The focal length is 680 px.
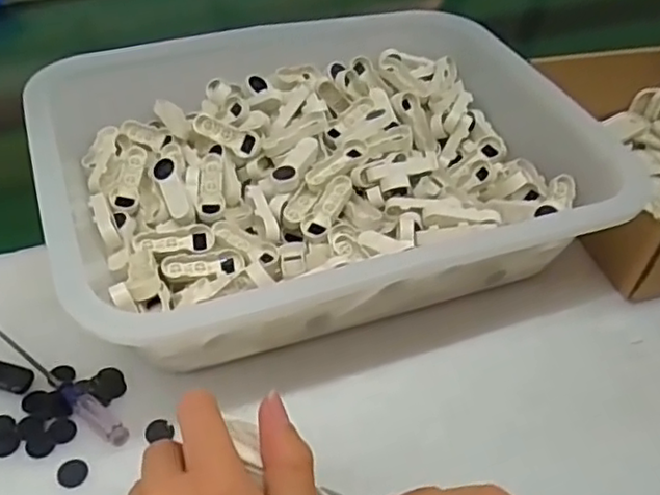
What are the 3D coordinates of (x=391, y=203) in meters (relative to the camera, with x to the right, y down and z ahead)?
(0.040, -0.029, 0.448)

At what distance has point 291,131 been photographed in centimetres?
47.9

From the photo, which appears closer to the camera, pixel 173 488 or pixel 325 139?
pixel 173 488

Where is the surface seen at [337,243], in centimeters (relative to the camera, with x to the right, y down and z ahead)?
(0.4, -0.2, 42.0)

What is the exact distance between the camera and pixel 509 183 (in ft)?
1.452

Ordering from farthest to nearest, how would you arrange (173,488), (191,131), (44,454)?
(191,131)
(44,454)
(173,488)

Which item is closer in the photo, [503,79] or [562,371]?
[562,371]

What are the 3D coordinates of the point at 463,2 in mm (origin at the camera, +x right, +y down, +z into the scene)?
(189, -349, 978)

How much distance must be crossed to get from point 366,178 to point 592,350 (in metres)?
0.182

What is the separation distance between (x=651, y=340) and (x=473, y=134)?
0.621 feet

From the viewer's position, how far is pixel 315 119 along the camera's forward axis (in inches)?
19.18

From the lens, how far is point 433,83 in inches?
20.83

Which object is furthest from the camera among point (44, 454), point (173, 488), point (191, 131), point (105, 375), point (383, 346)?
point (191, 131)

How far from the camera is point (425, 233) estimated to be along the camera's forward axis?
42.8 centimetres

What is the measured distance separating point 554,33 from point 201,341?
85.6 cm

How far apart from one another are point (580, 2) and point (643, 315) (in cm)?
68.4

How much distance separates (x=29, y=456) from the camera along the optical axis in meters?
0.347

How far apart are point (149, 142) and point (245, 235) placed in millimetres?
111

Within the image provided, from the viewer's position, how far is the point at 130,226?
43.1 centimetres

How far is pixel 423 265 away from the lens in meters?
0.398

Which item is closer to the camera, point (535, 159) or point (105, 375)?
point (105, 375)

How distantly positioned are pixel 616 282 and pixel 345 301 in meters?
0.204

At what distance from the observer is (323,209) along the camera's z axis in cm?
44.8
